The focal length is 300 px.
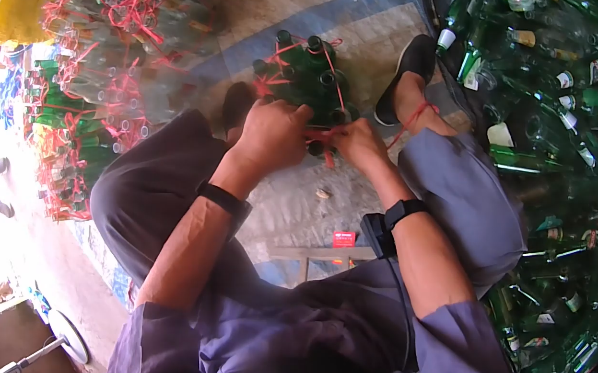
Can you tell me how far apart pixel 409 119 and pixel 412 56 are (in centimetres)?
17.5

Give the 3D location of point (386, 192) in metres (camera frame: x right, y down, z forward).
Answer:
(0.121, 0.009, 0.399)

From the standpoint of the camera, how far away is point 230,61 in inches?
30.45

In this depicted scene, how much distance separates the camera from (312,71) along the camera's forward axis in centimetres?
56.2

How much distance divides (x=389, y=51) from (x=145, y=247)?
698 mm

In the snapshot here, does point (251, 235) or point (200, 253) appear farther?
point (251, 235)

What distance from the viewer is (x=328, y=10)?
0.68 metres

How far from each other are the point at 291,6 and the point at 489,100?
0.58 m

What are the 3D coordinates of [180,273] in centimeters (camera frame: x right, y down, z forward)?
(-13.7, 10.4, 31.7)

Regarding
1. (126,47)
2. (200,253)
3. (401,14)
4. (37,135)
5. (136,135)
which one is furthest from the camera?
(37,135)

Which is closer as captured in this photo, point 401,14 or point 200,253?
point 200,253

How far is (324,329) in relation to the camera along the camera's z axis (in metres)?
0.35

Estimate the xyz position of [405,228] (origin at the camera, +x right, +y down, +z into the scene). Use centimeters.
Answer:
(13.5, 5.3, 35.7)

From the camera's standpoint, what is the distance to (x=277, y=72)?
511 millimetres

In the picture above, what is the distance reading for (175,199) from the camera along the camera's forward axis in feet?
1.31

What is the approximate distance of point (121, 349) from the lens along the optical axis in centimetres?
24.1

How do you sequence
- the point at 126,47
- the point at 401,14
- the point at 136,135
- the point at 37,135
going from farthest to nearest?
1. the point at 37,135
2. the point at 126,47
3. the point at 401,14
4. the point at 136,135

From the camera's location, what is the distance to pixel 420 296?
311 millimetres

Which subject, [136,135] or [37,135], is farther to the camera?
[37,135]

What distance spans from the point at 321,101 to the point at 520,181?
1.884 feet

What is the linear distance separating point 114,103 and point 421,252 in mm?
687

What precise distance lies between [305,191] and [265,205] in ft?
0.42

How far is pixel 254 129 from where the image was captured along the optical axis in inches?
15.95
